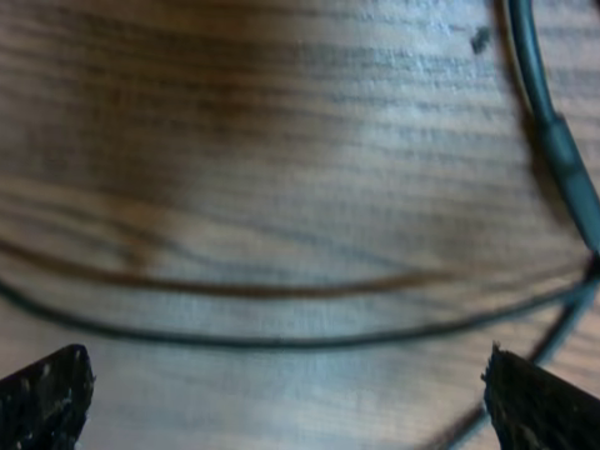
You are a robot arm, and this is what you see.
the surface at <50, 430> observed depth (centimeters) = 8.1
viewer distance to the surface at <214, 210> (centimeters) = 10.4
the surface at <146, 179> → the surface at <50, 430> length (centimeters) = 5.8
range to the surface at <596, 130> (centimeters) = 9.6
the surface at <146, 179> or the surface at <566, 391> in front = surface at <566, 391>
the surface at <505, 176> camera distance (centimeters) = 10.1
